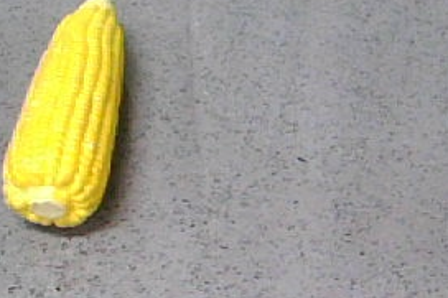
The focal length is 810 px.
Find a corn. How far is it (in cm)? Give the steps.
Position in the image: (58, 153)
Edges: (26, 98), (115, 121)
Size in pixels = √((115 − 26)² + (121 − 98)²) = 92 px
Physical size ≈ 4.7 cm
Depth = focal length × physical size / size in pixels = 810 × 4.7 / 92 = 41.4 cm
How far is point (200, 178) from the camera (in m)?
0.446
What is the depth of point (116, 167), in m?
0.452
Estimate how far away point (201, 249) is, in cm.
41.3
